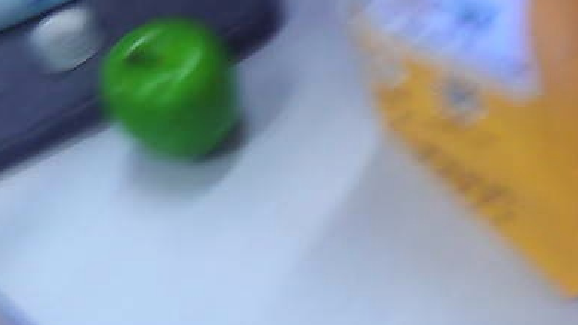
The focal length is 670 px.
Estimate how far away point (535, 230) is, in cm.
29.0
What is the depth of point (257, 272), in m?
0.37
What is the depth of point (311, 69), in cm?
43.9
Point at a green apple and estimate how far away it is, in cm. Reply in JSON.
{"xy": [166, 79], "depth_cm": 37.9}
